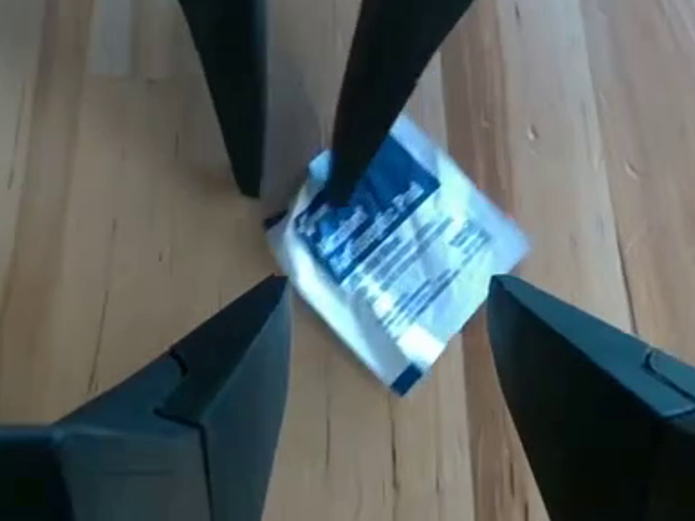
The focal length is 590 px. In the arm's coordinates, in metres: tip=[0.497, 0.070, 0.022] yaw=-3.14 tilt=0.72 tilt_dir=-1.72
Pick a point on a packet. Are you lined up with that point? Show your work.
Packet: pixel (414, 258)
Spot straight below the gripper: (374, 315)
Error right in the image: about 0.009 m
Error up in the image: about 0.014 m
Image right, in the arm's axes = (cos(yaw), sin(yaw)) = (cos(-3.14), sin(-3.14)) = (-1.000, -0.002)
Image up, in the arm's axes = (-sin(yaw), cos(yaw)) = (0.002, -1.000)
Move = error right * image right + error up * image up = 0.009 * (-1.000, -0.002) + 0.014 * (0.002, -1.000) = (-0.009, -0.014) m
Target = tip + move = (0.497, 0.070) + (-0.009, -0.014) = (0.488, 0.056) m
Length of the move = sqrt((-0.009)^2 + (-0.014)^2) = 0.017 m
Lined up (within 0.02 m)? 0.017 < 0.02, so yes
